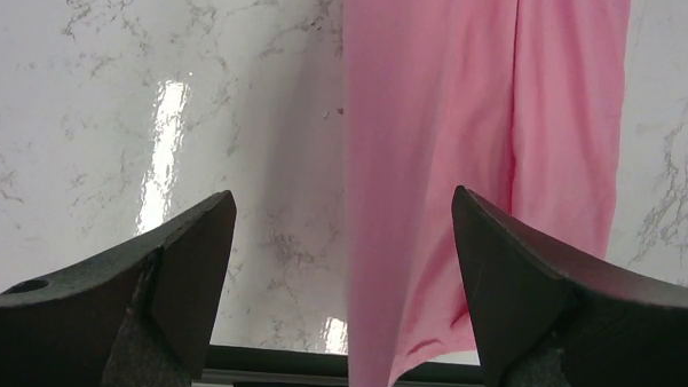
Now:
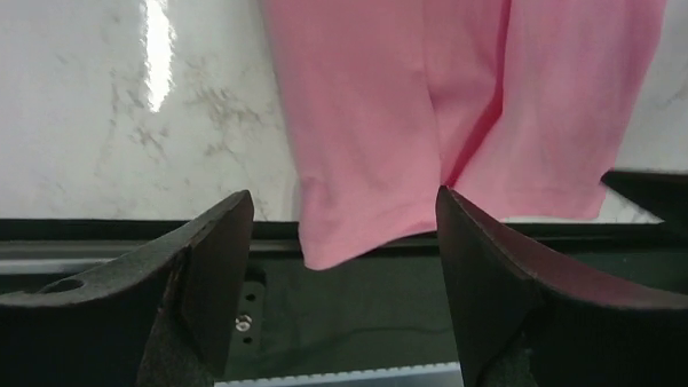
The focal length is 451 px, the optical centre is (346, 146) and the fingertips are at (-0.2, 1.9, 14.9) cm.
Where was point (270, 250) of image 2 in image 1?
[305, 383]
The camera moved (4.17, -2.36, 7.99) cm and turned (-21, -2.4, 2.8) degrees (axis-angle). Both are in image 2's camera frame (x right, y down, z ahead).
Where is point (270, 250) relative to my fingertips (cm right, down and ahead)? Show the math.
Match in image 1: (305, 383)
Lens distortion: small
Corrected for the turn = (305, 383) rotated by (21, 2.4, -2.8) degrees = (334, 200)
Parallax in x = 334 - 270 = 64 px
Pixels from centre = 334 - 346 = -12 px
Depth = (focal length · move right - pixels from centre · move ahead) / parallax = (451 · 4.17 - (-12) · 7.99) / 64 = (1880.67 - (-95.88)) / 64 = 1976.55 / 64 = 30.9 cm
Right of the camera = (x - centre x) · depth / focal length = (270 - 346) · 30.9 / 451 = -5.2 cm
Down from the camera = (y - centre y) · depth / focal length = (250 - 146) · 30.9 / 451 = 7.1 cm
From the fingertips = (right, down, depth) - fingertips = (-5.2, 7.1, 30.9) - (-0.2, 1.9, 14.9) = (-5.0, 5.2, 16.0) cm
Between the fingers? no
